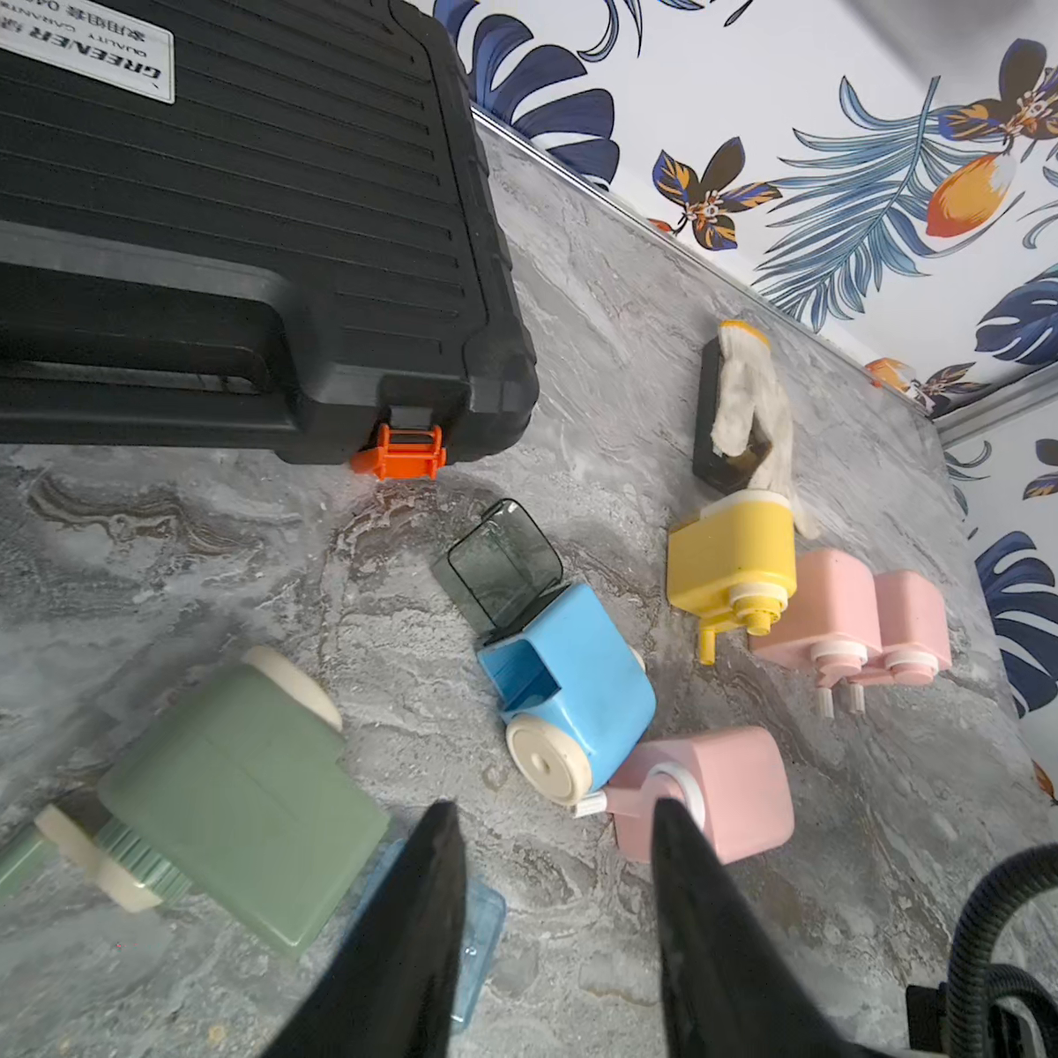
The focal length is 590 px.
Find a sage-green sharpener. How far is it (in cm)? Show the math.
Pixel: (240, 809)
Endpoints: (124, 757), (282, 951)
Apparent size = sqrt((282 - 124)^2 + (951 - 757)^2) = 250 px
True size ≈ 7.8 cm
Depth = focal length * true size / apparent size = 590 * 7.8 / 250 = 18.4 cm
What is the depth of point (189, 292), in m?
0.234
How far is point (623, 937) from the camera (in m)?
0.312
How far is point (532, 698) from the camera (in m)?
0.299
